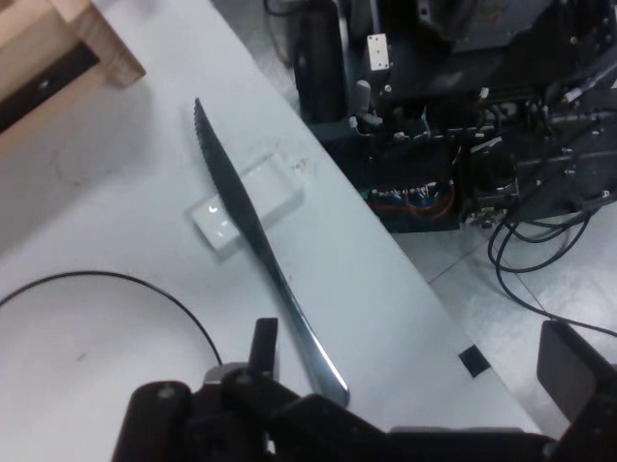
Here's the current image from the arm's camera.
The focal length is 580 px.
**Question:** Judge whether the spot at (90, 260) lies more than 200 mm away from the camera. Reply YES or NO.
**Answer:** YES

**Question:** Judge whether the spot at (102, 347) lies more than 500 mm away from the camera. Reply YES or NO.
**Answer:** NO

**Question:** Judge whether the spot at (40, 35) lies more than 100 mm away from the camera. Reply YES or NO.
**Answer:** YES

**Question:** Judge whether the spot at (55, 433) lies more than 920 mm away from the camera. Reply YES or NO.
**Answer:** NO

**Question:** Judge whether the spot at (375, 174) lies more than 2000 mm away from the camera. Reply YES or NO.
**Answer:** NO

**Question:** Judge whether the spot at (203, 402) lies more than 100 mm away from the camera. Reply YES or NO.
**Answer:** YES

